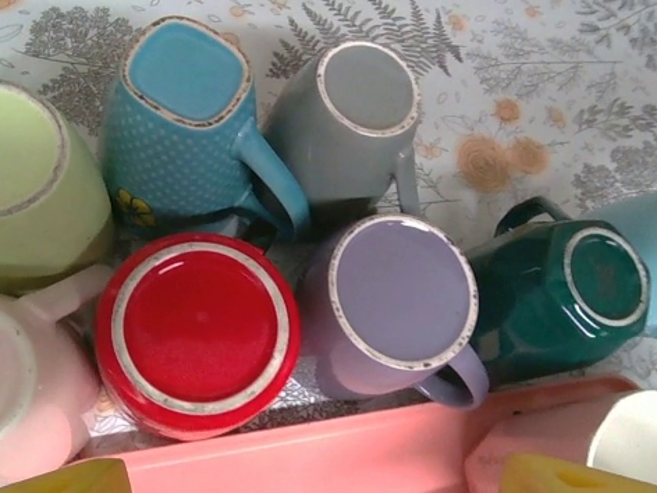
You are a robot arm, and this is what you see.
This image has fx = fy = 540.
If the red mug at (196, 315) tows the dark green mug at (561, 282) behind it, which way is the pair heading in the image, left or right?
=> Left
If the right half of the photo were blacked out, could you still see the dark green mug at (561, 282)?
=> No
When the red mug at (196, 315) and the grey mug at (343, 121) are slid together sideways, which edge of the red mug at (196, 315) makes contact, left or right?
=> Right
